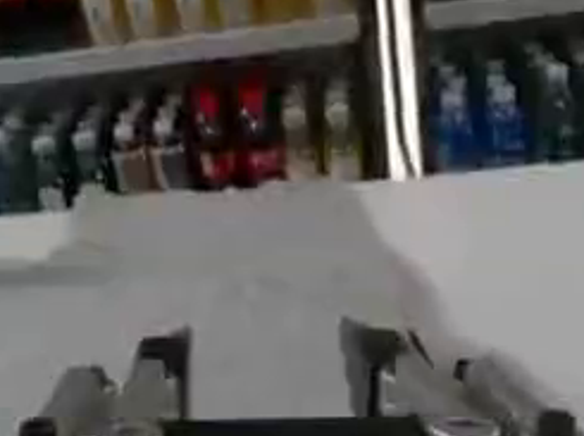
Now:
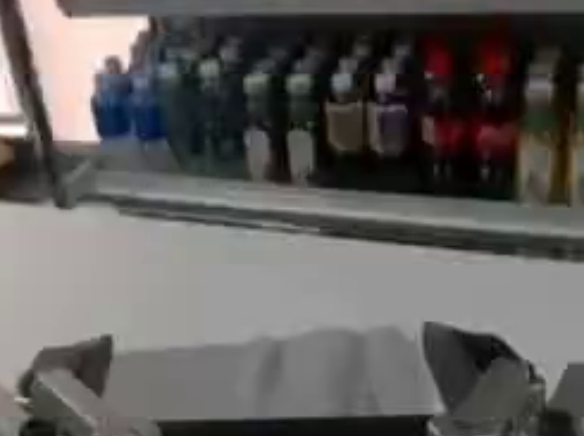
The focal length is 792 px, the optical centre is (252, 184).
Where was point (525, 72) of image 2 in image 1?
[280, 103]
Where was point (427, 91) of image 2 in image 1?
[200, 130]
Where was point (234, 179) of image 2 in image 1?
hidden
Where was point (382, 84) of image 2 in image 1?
[160, 129]
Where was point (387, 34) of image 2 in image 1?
[157, 85]
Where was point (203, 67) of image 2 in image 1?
out of view
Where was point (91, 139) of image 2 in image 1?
out of view
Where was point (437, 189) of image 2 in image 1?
hidden
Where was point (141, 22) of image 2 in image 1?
out of view
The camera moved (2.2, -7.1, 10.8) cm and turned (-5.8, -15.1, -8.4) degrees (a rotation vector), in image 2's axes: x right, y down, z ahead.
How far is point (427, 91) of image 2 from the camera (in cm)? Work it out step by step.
Match in image 1: (200, 130)
Lens distortion: small
With the camera's turn undone = (200, 130) rotated by (5.8, 15.1, 8.4) degrees = (426, 55)
Disparity in y = 55 - 91 = -36 px
Pixels from centre = 55 - 184 = -129 px
Depth = (focal length × move down - pixels from centre × move ahead) / disparity = (792 × (-7.1) - (-129) × 10.8) / (-36) = (-5623.2 - (-1393.2)) / (-36) = -4230 / (-36) = 117.5 cm
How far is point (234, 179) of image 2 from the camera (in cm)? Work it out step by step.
Match in image 1: hidden, so can't triangulate
Estimated depth ≈ 133.8 cm
